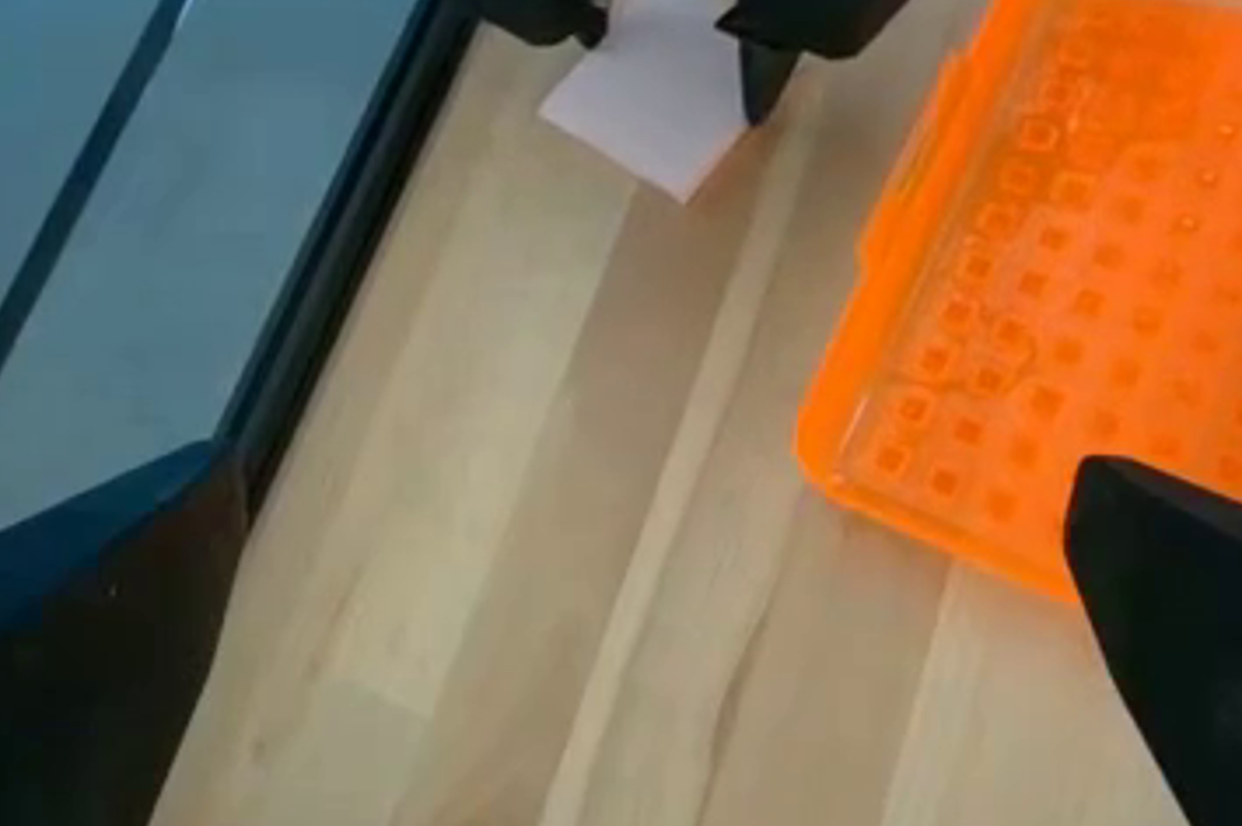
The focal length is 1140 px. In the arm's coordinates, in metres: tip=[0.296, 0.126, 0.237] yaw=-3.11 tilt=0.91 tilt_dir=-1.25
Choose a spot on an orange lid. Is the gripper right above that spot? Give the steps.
Orange lid: pixel (1163, 229)
Going straight down, the gripper lands at: (903, 789)
Gap right in the image: about 0.101 m
Gap up in the image: about 0.153 m
Image right, in the arm's axes = (cos(yaw), sin(yaw)) = (cos(-3.11), sin(-3.11)) = (-1.000, -0.032)
Image up, in the arm's axes = (-sin(yaw), cos(yaw)) = (0.032, -1.000)
Move = gap right * image right + gap up * image up = 0.101 * (-1.000, -0.032) + 0.153 * (0.032, -1.000) = (-0.096, -0.156) m
Target = tip + move = (0.296, 0.126) + (-0.096, -0.156) = (0.200, -0.030) m
Length of the move = sqrt((-0.096)^2 + (-0.156)^2) = 0.183 m
Lined up (within 0.02 m)? 0.183 >= 0.02, so no
